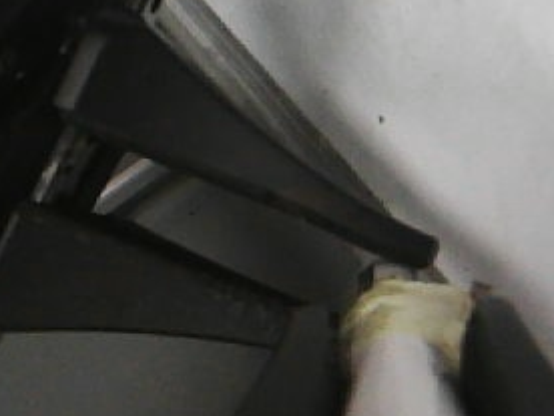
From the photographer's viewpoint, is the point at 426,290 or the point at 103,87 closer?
the point at 426,290

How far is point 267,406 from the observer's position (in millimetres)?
91

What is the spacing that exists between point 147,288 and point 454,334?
0.090 meters

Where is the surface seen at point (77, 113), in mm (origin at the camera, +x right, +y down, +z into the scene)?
(-35, -17, 179)

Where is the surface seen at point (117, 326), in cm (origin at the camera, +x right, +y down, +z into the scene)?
(-2.8, 2.1, 18.6)

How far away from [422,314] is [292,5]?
20.7 centimetres

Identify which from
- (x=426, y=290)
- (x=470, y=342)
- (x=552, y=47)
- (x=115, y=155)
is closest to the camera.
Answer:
(x=470, y=342)

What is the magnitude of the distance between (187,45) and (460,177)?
0.424 feet

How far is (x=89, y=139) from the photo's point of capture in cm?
18.8

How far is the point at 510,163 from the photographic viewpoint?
24.5 cm

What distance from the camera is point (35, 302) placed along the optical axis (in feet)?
0.602

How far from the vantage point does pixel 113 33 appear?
0.180 m

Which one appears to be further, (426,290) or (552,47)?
(552,47)

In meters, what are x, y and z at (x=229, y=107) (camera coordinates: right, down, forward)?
(-0.009, -0.019, 0.184)

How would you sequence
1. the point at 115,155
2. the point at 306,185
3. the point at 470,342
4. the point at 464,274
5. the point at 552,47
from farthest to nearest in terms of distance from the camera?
the point at 464,274 > the point at 552,47 > the point at 115,155 > the point at 306,185 > the point at 470,342

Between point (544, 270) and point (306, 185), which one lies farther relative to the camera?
point (544, 270)

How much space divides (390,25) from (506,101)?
0.150ft

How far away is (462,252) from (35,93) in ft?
0.407

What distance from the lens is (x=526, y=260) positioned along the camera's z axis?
246mm

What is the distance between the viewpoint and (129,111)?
180 mm

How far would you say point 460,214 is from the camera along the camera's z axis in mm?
260

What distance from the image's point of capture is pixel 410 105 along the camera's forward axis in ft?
0.882

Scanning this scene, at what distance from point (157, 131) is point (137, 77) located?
0.011 m
